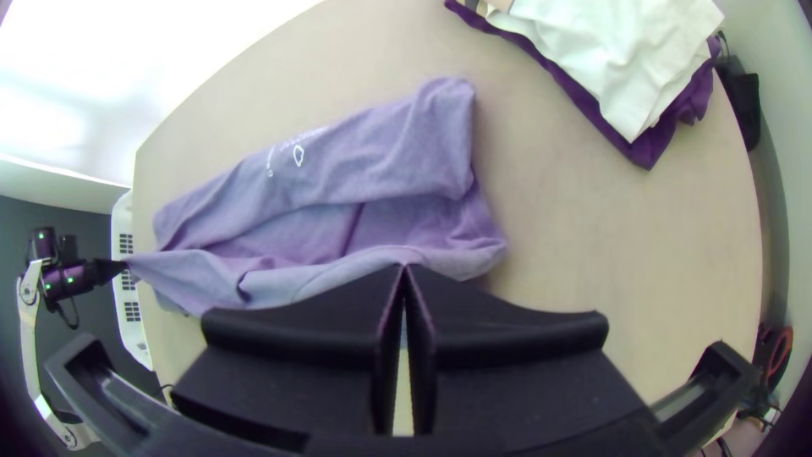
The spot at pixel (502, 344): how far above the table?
It's 21.3 cm up.
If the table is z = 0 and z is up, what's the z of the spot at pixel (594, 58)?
Its height is 5.0 cm.
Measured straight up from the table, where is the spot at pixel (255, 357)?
It's 22.5 cm up.
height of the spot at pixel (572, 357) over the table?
It's 20.7 cm up.
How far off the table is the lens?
The camera is at 25.5 cm.
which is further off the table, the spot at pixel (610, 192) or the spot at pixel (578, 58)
It's the spot at pixel (578, 58).
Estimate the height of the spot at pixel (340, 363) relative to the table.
Its height is 22.0 cm.
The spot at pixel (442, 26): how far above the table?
Its height is 0.0 cm.
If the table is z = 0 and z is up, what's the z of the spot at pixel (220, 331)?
It's 22.8 cm up.
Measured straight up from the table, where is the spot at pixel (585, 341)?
It's 20.7 cm up.
